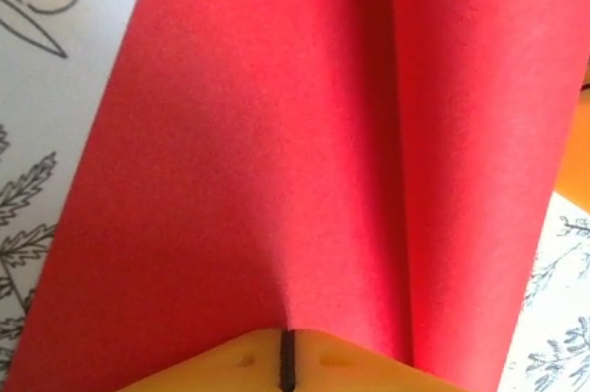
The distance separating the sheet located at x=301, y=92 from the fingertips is 45 mm.
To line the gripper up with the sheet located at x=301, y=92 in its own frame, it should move 2 mm to the right and 45 mm up.
